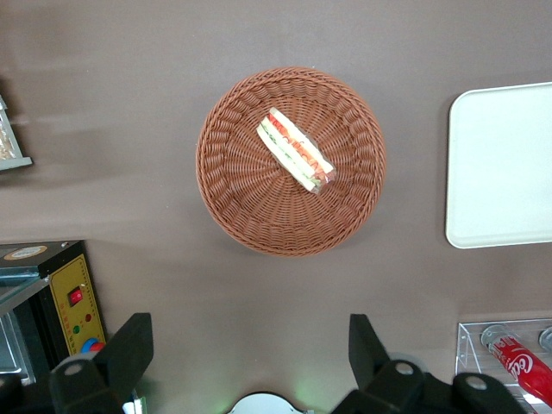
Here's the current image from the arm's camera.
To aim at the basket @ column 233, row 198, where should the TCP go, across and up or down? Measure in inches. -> 2.5 inches left and 0.2 inches up in the gripper's own frame.
